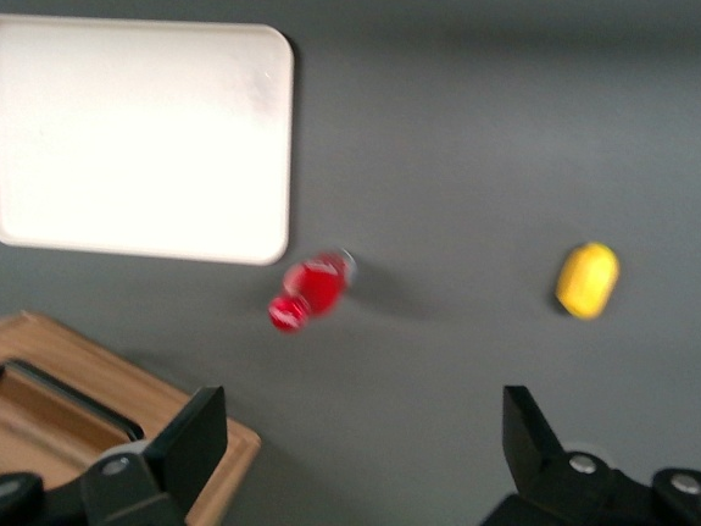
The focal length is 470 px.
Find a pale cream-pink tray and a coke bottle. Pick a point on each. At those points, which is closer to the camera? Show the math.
Pale cream-pink tray: at (140, 134), depth ≈ 54.8 cm
Coke bottle: at (311, 292), depth ≈ 41.6 cm
Comparison: 41.6 < 54.8
Closer to the camera: coke bottle
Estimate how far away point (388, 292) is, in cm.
55.4
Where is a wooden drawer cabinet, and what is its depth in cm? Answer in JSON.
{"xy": [67, 409], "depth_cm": 46.9}
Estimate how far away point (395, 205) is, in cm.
54.1
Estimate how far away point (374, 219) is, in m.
0.544
